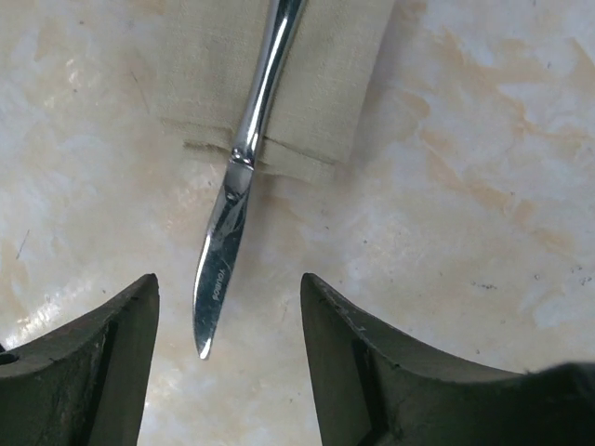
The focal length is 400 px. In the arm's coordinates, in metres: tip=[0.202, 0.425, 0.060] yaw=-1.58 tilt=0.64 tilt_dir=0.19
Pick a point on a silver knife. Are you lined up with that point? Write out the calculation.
Silver knife: pixel (227, 218)
Where the gripper would land if it went straight down: (237, 262)
Error right in the picture: about -0.004 m
Error up in the picture: about 0.019 m
Picture right, in the arm's axes = (cos(yaw), sin(yaw)) = (cos(-1.58), sin(-1.58)) = (-0.009, -1.000)
Picture up, in the arm's axes = (-sin(yaw), cos(yaw)) = (1.000, -0.009)
Move = error right * picture right + error up * picture up = -0.004 * (-0.009, -1.000) + 0.019 * (1.000, -0.009) = (0.019, 0.004) m
Goal = tip + move = (0.202, 0.425) + (0.019, 0.004) = (0.221, 0.429) m
Length of the move = sqrt(0.019^2 + 0.004^2) = 0.019 m
Lined up (within 0.02 m)? 0.019 < 0.02, so yes
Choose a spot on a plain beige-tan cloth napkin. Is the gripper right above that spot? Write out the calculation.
Plain beige-tan cloth napkin: pixel (214, 27)
Where the gripper would land if it went straight down: (237, 262)
Error right in the picture: about -0.010 m
Error up in the picture: about 0.091 m
Picture right, in the arm's axes = (cos(yaw), sin(yaw)) = (cos(-1.58), sin(-1.58)) = (-0.009, -1.000)
Picture up, in the arm's axes = (-sin(yaw), cos(yaw)) = (1.000, -0.009)
Move = error right * picture right + error up * picture up = -0.010 * (-0.009, -1.000) + 0.091 * (1.000, -0.009) = (0.091, 0.009) m
Goal = tip + move = (0.202, 0.425) + (0.091, 0.009) = (0.293, 0.434) m
Length of the move = sqrt(0.091^2 + 0.009^2) = 0.091 m
Lined up (within 0.02 m)? 0.091 >= 0.02, so no
